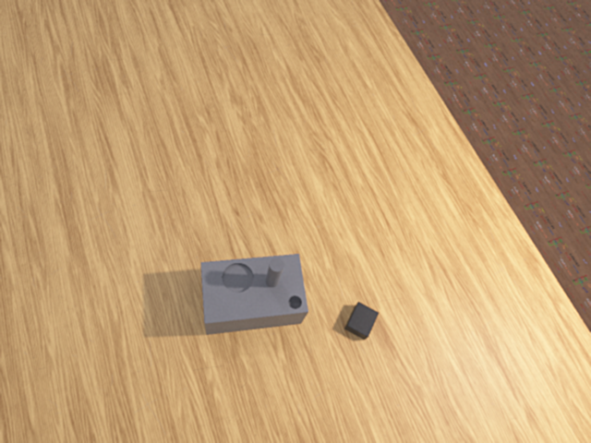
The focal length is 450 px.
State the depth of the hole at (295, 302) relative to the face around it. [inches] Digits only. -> 0.5
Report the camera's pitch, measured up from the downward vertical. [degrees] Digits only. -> 27
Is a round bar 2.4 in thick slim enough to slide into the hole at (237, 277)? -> No.
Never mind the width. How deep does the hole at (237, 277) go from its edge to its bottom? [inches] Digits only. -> 0.2
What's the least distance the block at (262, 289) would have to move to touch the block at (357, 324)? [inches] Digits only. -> 2.3
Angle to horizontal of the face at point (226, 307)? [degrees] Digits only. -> 0
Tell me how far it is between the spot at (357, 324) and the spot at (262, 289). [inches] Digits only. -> 5.4
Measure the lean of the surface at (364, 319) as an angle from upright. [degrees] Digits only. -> 90
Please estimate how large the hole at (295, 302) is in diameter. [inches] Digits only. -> 0.7
